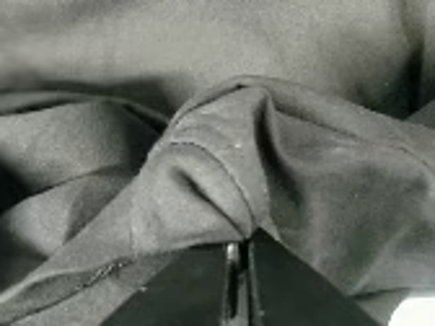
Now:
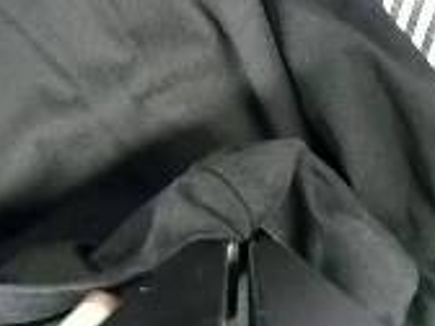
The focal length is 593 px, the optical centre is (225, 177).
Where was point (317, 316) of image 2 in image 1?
on the gripper
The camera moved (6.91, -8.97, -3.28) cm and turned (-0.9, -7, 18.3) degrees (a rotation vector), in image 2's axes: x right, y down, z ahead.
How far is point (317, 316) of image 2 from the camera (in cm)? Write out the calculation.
Match in image 1: it moves with the camera, so can't triangulate
Depth by eye ≈ 10.9 cm
